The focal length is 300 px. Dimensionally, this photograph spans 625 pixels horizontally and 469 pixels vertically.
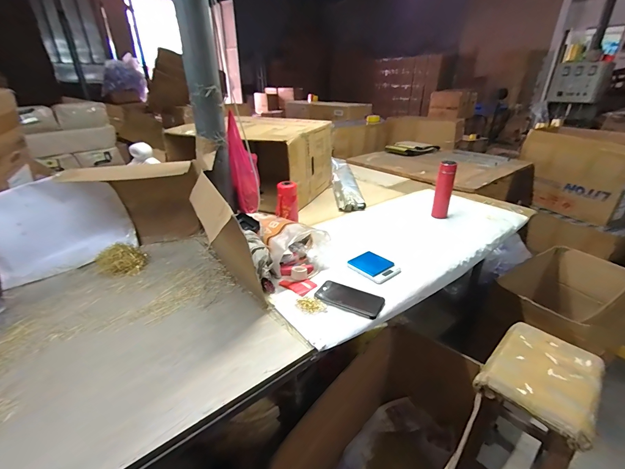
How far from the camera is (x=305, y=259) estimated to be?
0.924 m

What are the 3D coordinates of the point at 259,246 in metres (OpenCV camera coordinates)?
(-0.136, 0.032, 0.776)

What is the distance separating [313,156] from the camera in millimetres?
1327

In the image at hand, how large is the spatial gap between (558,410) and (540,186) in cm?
183.0

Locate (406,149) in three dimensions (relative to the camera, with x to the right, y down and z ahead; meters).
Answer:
(0.695, -0.625, 2.225)

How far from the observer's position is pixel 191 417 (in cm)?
49.3

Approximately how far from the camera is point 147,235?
1.068 m

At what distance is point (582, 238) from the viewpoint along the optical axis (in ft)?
6.279

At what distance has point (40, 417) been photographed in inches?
19.91

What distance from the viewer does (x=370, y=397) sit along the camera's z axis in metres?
1.134

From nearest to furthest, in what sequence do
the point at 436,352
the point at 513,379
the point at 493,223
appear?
the point at 513,379
the point at 436,352
the point at 493,223

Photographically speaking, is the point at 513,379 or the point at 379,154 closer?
the point at 513,379

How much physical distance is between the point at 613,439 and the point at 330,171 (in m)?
1.798

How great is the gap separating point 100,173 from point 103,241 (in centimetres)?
22.8

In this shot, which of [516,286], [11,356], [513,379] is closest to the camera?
[11,356]

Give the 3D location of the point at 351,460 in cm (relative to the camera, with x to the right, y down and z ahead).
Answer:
(13.6, 78.4, 103.3)

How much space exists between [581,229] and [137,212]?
8.127 feet

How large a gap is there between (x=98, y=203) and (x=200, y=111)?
1.474 feet

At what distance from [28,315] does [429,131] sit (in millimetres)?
2734

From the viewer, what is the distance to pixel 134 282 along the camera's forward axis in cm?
85.1

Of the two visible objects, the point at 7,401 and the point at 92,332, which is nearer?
the point at 7,401

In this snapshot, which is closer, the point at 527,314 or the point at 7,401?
the point at 7,401

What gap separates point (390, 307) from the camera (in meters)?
0.728
